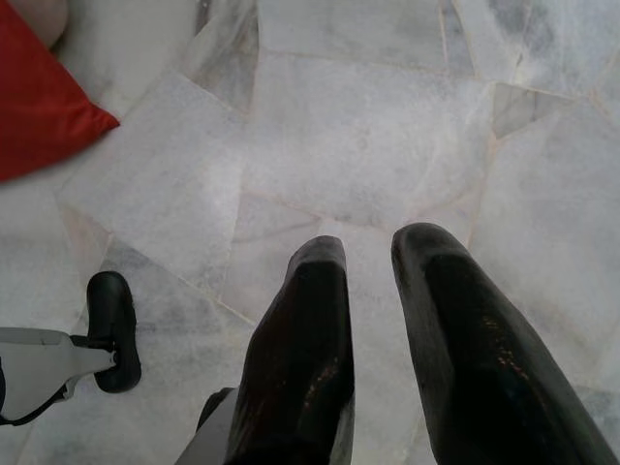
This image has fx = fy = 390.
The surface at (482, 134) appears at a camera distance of 67.4 cm.
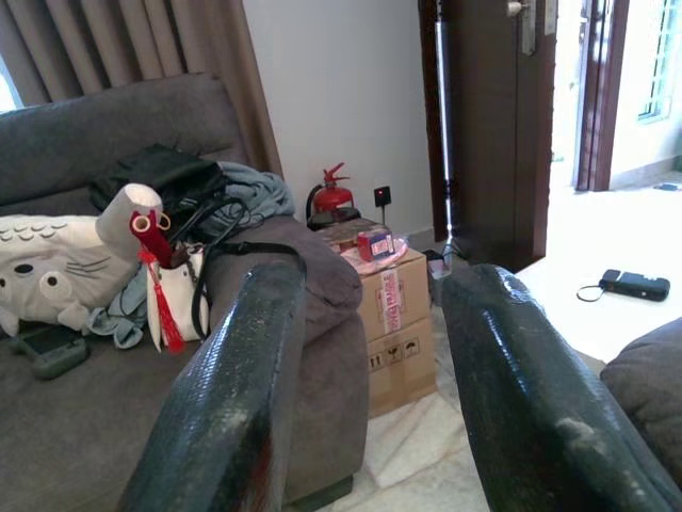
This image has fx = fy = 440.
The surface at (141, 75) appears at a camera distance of 130.9 cm.
